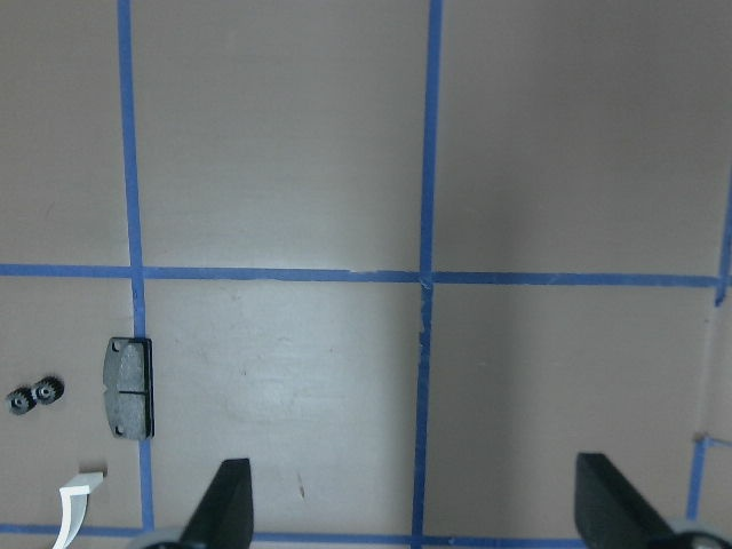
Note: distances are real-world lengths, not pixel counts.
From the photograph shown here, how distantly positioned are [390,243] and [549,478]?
0.249 meters

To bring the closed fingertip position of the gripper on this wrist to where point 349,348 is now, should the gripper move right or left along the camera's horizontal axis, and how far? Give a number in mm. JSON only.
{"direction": "left", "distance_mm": 29}

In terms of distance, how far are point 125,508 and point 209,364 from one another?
0.517 feet

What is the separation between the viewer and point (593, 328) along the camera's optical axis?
17.39 inches

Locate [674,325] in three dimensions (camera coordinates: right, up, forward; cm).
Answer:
(25.4, -4.1, 44.0)

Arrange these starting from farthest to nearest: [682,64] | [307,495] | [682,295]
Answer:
[307,495] → [682,295] → [682,64]

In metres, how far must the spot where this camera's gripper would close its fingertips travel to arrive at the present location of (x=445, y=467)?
0.326

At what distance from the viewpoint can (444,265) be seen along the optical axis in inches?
17.13

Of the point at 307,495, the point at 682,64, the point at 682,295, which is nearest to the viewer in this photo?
the point at 682,64

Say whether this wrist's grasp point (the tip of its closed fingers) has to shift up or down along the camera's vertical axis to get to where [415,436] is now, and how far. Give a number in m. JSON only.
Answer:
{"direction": "down", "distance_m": 0.080}

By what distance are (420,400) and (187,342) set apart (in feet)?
0.669

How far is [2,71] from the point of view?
1.363ft

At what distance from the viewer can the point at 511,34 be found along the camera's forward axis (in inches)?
15.99

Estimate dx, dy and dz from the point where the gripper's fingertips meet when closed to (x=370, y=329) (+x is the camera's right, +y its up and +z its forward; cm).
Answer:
(-1.2, 1.3, 28.4)

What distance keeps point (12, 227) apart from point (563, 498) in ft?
1.710

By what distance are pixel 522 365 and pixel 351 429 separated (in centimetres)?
15.5

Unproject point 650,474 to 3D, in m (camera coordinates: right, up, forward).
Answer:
(0.245, -0.172, 0.461)

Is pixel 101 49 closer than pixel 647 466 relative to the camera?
Yes

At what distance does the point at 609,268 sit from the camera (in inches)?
17.07

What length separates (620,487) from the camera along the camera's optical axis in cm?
12.3

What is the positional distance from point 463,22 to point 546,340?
10.31 inches

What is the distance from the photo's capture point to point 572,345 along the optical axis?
1.457ft

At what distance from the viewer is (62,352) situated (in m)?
0.451

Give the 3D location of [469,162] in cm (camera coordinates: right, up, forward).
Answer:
(8.0, 9.0, 42.2)

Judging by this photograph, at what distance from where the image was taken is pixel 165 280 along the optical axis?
44.0cm
